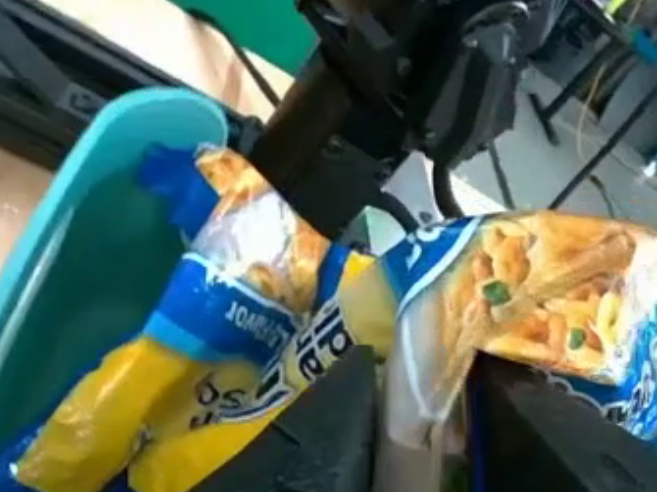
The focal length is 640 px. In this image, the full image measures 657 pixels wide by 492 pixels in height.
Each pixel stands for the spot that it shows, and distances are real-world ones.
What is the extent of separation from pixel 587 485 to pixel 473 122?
7.21 inches

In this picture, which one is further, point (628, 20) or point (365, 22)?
point (628, 20)

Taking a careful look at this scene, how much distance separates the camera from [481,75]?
0.698ft

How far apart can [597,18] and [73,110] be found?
14.145 feet

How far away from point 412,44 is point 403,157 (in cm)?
4.6

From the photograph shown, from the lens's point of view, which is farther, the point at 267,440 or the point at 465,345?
the point at 465,345

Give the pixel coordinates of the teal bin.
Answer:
(28, 295)

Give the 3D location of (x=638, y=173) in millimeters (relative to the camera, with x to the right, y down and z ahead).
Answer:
(2132, -500, 4283)

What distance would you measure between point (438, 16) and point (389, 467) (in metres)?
0.15

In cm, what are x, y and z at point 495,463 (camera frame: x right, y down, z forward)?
(2.4, 3.2, 9.1)

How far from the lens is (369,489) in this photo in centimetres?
8.8

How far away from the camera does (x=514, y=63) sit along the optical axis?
21.3 centimetres

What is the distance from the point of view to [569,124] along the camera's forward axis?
13.616ft

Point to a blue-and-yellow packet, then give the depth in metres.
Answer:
[614,336], 0.100 metres

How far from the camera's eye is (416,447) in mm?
93

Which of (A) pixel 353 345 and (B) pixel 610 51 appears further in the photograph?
(B) pixel 610 51

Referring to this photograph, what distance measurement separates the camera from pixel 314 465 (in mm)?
66

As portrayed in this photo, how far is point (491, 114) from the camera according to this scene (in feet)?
0.75

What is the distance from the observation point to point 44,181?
8.24 inches
